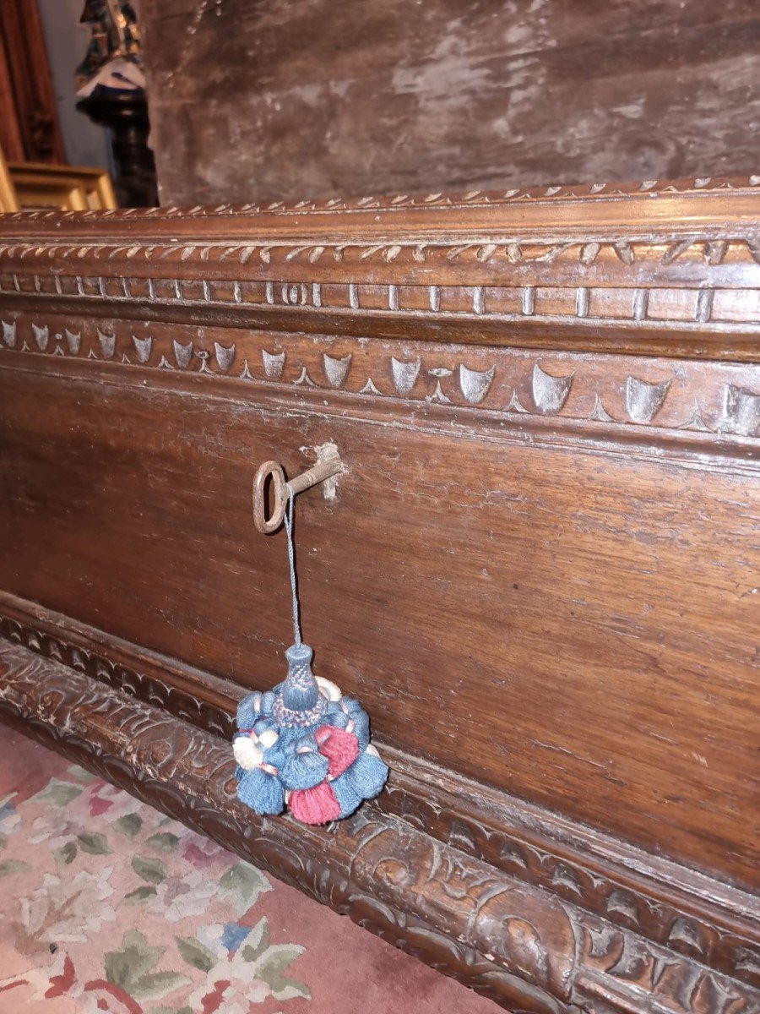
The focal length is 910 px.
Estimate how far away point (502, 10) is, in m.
0.645
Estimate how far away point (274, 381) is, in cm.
49.7
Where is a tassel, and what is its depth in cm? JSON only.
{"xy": [305, 742], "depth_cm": 47.5}
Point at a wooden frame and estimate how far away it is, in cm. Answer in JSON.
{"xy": [62, 187], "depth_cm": 112.0}
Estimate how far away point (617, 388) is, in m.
0.402
